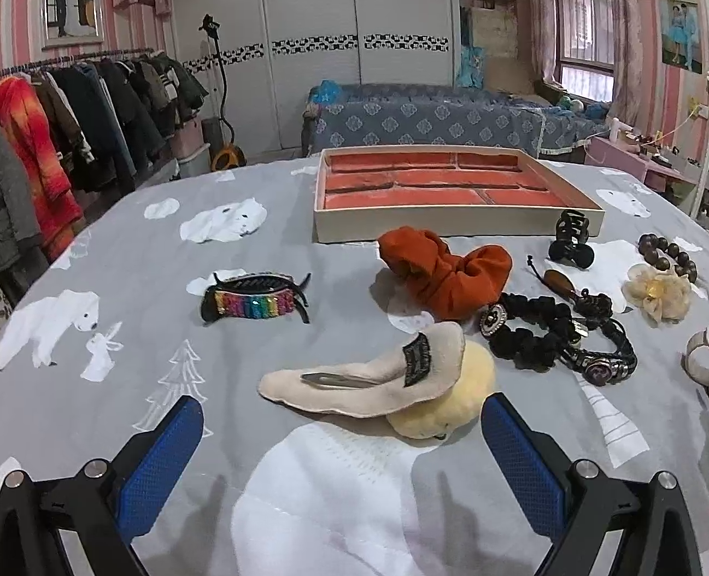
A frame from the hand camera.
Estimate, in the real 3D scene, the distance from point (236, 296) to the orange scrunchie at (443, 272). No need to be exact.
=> 14 cm.
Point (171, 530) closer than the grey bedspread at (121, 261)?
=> Yep.
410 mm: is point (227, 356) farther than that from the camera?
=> Nope.
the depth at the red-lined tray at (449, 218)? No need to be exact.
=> 31 cm.
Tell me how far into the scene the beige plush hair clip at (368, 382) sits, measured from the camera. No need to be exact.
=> 17 cm.
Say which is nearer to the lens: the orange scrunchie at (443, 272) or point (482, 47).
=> The orange scrunchie at (443, 272).
